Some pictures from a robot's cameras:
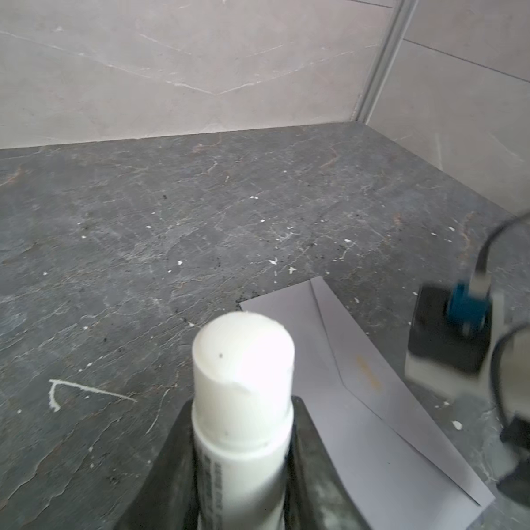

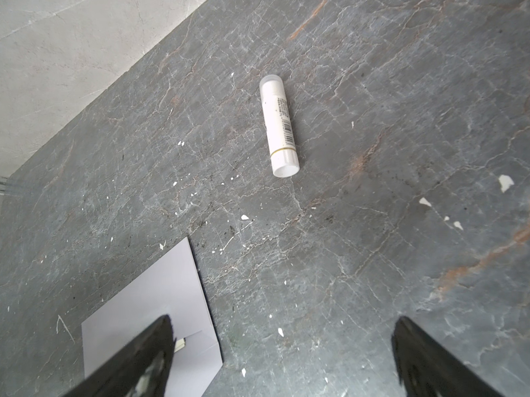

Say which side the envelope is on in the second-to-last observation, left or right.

right

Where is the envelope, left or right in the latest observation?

left

